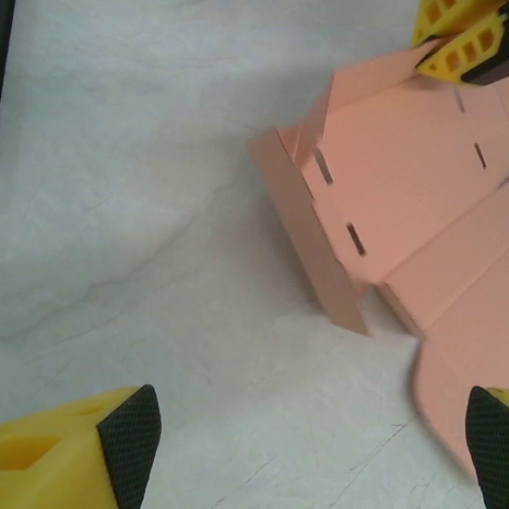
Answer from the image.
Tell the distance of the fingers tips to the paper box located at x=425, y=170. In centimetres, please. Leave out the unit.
21.9
